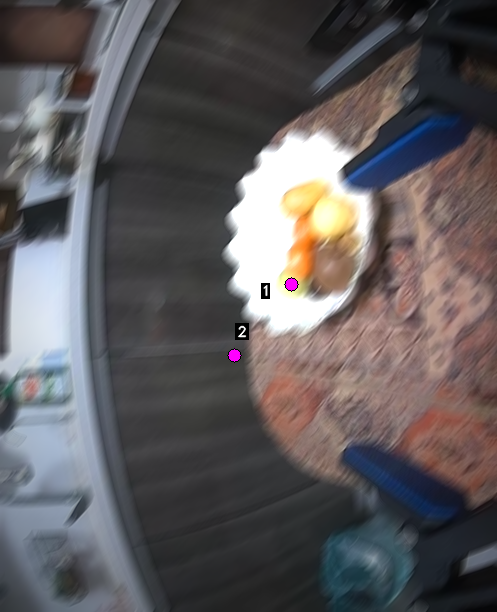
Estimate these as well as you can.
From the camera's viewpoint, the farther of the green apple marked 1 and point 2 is point 2.
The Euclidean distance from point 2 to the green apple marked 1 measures 32.4 centimeters.
